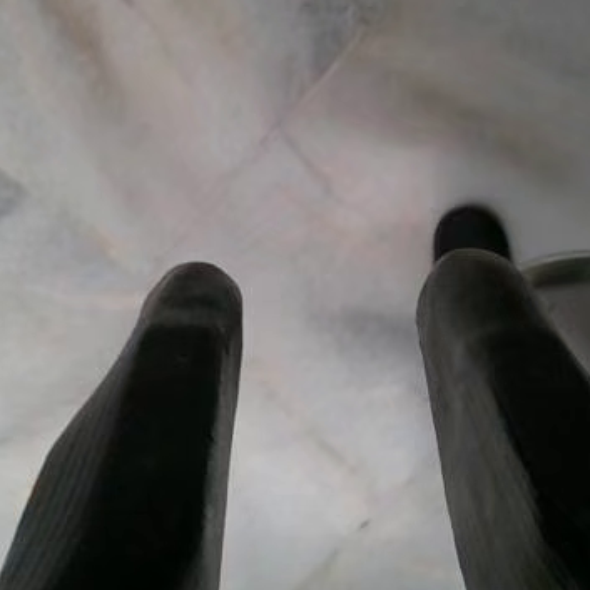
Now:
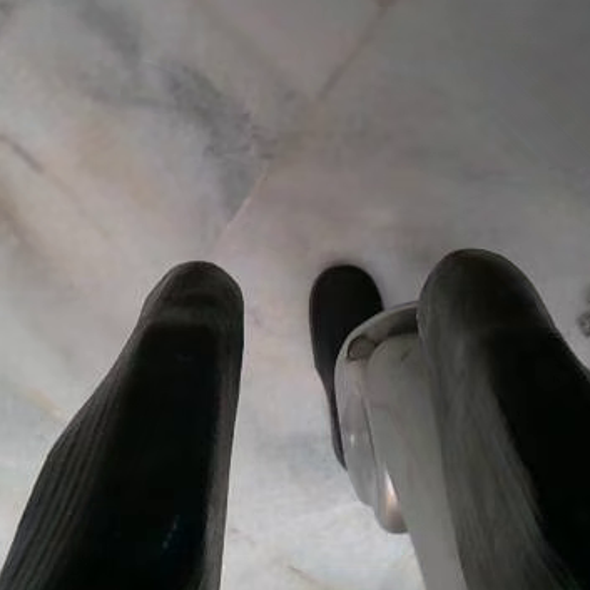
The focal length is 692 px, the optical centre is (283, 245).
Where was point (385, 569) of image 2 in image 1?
[418, 457]
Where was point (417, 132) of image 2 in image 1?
[520, 18]
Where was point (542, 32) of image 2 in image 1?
out of view
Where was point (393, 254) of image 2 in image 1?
[476, 141]
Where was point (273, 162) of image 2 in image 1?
[368, 29]
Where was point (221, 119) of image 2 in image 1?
out of view
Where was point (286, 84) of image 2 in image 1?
out of view
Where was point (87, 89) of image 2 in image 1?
out of view
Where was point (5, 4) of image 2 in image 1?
out of view
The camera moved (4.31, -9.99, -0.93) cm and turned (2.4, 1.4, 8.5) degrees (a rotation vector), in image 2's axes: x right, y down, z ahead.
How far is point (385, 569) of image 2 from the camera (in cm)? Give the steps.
Match in image 1: (418, 457)
Lens distortion: small
With the camera's turn undone = (418, 457) rotated by (-2.4, -1.4, -8.5) degrees = (434, 467)
Shift in y = 467 − 569 = -102 px
Pixels from centre = 467 − 245 = 222 px
Depth = (focal length × move down − pixels from centre × move ahead) / shift = (692 × (-9.99) − 222 × (-0.93)) / (-102) = (-6913.08 − (-206.46)) / (-102) = -6706.62 / (-102) = 65.8 cm
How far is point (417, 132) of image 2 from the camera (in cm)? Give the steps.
Match in image 1: (520, 18)
Lens distortion: small
With the camera's turn undone = (520, 18) rotated by (-2.4, -1.4, -8.5) degrees = (465, 21)
Shift in y = 21 − 132 = -111 px
Pixels from centre = 21 − 245 = -224 px
Depth = (focal length × move down − pixels from centre × move ahead) / shift = (692 × (-9.99) − (-224) × (-0.93)) / (-111) = (-6913.08 − 208.32) / (-111) = -7121.4 / (-111) = 64.2 cm
